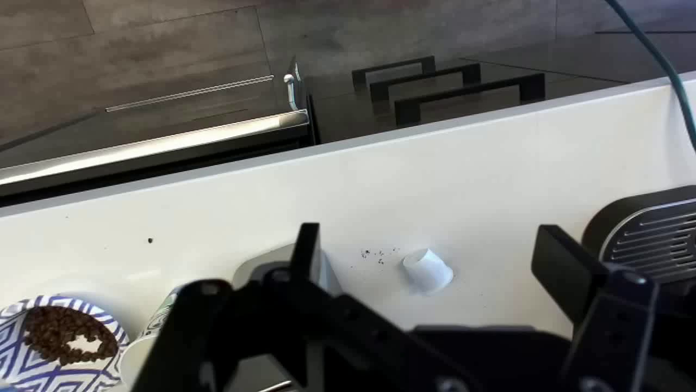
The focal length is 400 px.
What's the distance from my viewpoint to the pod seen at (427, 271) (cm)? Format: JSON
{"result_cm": 48.6}
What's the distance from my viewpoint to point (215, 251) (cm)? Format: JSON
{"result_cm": 47.7}
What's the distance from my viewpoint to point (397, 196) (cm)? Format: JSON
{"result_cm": 47.8}
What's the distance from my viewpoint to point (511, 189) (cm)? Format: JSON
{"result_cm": 49.3}
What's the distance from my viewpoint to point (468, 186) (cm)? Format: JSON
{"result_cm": 48.5}
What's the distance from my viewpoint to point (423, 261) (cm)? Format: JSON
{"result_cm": 48.3}
